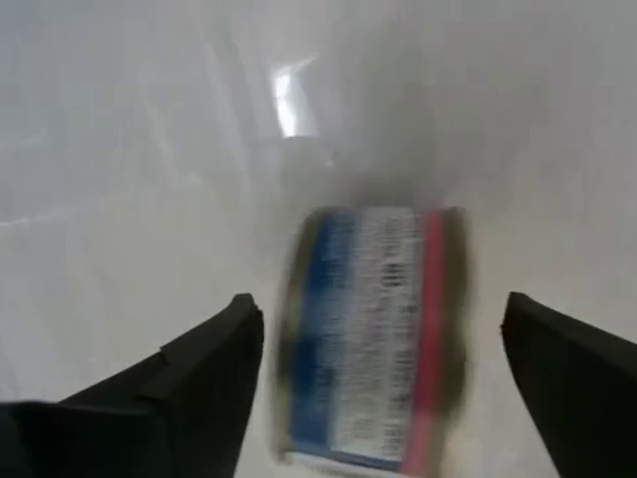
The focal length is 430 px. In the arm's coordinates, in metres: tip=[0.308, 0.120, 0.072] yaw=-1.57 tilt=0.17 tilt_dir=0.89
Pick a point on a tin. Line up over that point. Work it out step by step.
Tin: at (370, 339)
Going straight down, the gripper lands at: (382, 318)
Error right in the picture ≈ -0.002 m
Error up in the picture ≈ -0.003 m
Picture right, in the arm's axes = (cos(yaw), sin(yaw)) = (cos(-1.57), sin(-1.57)) = (0.001, -1.000)
Picture up, in the arm's axes = (-sin(yaw), cos(yaw)) = (1.000, 0.001)
Move = error right × picture right + error up × picture up = -0.002 × (0.001, -1.000) + (-0.003) × (1.000, 0.001) = (-0.003, 0.002) m
Goal = tip + move = (0.308, 0.120) + (-0.003, 0.002) = (0.305, 0.122) m
Distance to move = √((-0.003)² + 0.002²) = 0.004 m
Lined up before the move (within 0.02 m)? 0.004 < 0.02, so yes
